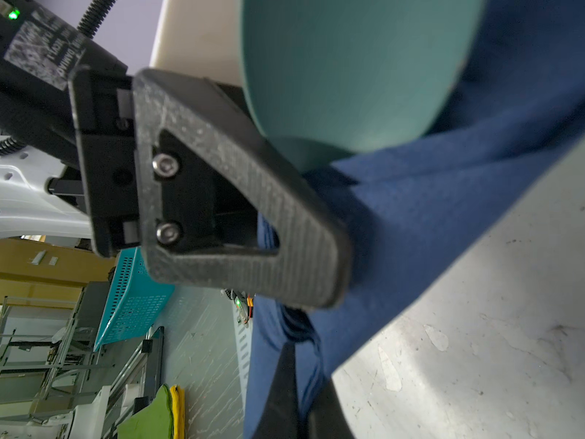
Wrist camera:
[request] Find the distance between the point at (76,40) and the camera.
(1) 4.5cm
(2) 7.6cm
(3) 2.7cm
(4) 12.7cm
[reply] (4) 12.7cm
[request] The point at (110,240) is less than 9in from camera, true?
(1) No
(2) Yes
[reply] (2) Yes
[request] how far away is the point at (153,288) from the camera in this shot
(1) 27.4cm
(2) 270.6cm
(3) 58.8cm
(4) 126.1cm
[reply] (3) 58.8cm
